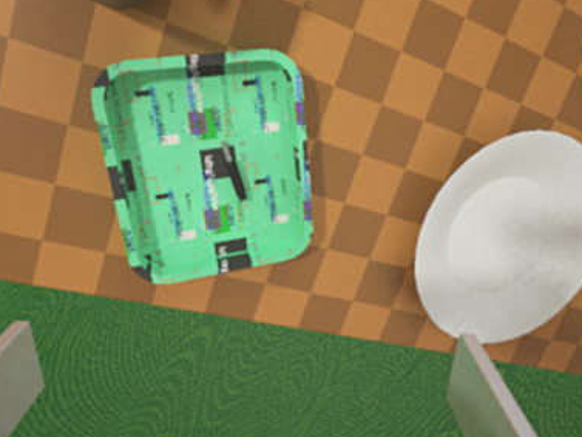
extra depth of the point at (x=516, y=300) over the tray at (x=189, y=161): 131 millimetres
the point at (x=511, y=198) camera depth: 418 millimetres
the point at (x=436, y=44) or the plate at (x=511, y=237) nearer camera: the point at (x=436, y=44)
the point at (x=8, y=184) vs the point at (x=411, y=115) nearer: the point at (x=8, y=184)
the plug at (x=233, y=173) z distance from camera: 329 millimetres
